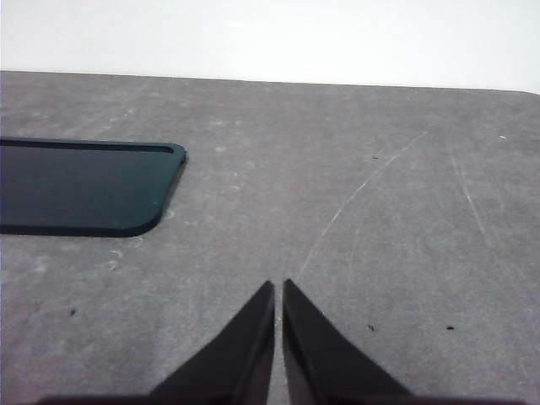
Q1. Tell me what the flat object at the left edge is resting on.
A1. It is resting on a grey, scuffed surface.

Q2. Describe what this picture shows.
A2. A dark, tray-like object with rounded corners lies at the left on a scratched grey surface, with dark gripper tips at the bottom and a white background at the top.

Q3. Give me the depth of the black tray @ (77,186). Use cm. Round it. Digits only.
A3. 37

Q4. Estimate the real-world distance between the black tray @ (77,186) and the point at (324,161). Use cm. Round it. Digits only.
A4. 26

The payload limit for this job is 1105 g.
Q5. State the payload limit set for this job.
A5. The payload limit is 1105 g.

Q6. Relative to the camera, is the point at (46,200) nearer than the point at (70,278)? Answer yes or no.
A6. no

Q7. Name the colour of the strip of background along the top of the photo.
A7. It is white.

